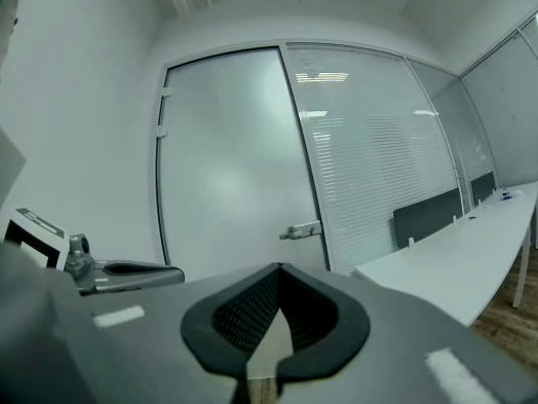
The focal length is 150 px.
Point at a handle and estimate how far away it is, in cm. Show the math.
Position in the image: (303, 232)
Endpoints: (281, 235), (320, 227)
Size in the image = sqrt((320 - 281)**2 + (235 - 227)**2) = 40 px
Real size ~ 19.9 cm
Distance = focal length * real size / size in the image = 150 * 19.9 / 40 = 74.6 cm
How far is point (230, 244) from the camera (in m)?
0.73
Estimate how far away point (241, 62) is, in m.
0.90
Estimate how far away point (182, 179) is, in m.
0.77
